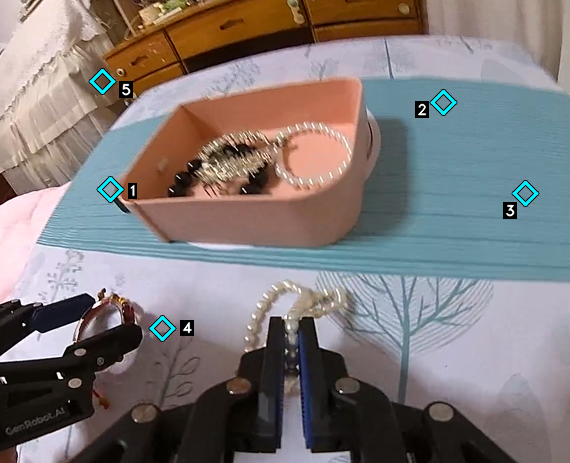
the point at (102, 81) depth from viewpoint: 1.053 m
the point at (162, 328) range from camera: 0.180 m
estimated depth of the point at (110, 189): 0.314 m
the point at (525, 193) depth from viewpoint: 0.157 m
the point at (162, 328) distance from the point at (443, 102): 0.293 m
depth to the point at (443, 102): 0.234 m
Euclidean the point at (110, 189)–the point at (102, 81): 1.136 m
